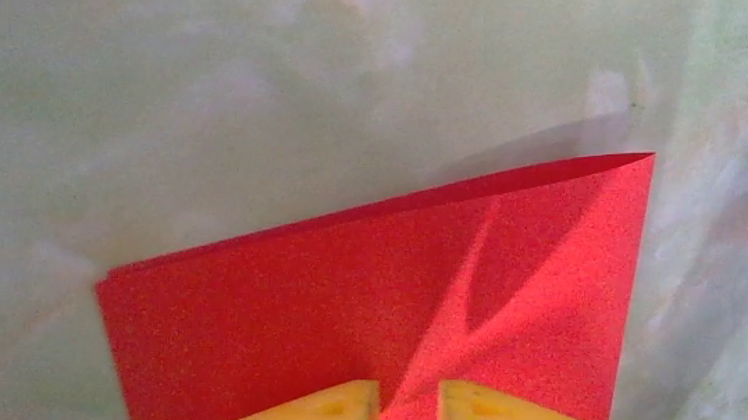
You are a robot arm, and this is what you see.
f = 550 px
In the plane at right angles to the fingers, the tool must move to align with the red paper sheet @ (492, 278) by 1.5 centimetres to the right and 1.3 centimetres up.
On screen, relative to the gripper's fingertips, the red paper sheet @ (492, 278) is higher.
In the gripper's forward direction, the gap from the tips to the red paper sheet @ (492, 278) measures 1.0 centimetres.
